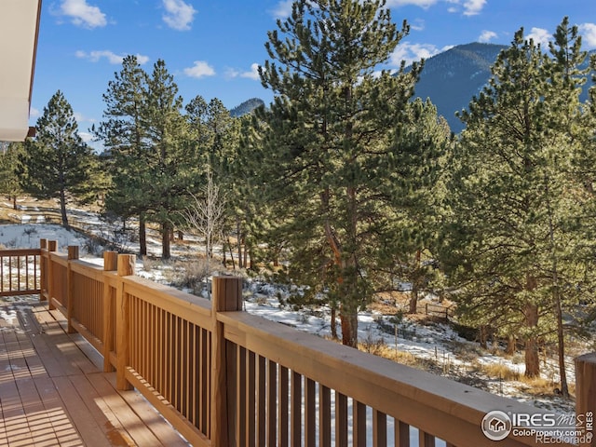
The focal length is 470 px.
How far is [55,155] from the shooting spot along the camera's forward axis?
73.1 feet

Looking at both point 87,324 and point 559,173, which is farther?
point 559,173

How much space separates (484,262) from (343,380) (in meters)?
11.3

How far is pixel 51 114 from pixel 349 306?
18834mm

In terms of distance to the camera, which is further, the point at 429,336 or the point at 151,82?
the point at 151,82

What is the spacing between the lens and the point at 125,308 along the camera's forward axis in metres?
3.38

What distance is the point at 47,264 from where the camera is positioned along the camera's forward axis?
6.56 m

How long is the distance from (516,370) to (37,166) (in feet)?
69.8

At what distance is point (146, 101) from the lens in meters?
20.5

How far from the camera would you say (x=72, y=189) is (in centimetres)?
2295

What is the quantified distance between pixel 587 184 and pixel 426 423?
12.4 m

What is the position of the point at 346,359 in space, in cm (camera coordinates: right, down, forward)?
(13, 38, 131)

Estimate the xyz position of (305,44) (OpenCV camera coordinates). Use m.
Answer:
(0.18, -4.04, 10.70)

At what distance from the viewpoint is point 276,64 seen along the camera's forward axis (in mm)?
11008

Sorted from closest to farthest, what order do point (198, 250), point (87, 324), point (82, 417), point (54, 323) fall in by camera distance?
point (82, 417), point (87, 324), point (54, 323), point (198, 250)

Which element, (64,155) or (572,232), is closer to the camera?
(572,232)

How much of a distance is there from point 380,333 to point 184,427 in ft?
40.1

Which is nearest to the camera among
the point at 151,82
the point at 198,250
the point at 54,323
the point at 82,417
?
the point at 82,417

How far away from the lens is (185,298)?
2.45 m

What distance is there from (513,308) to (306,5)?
905cm

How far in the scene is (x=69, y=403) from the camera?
3.21 m

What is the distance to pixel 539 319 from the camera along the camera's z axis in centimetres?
1186

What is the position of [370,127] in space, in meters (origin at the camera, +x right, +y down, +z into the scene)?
(1.63, -2.18, 10.73)
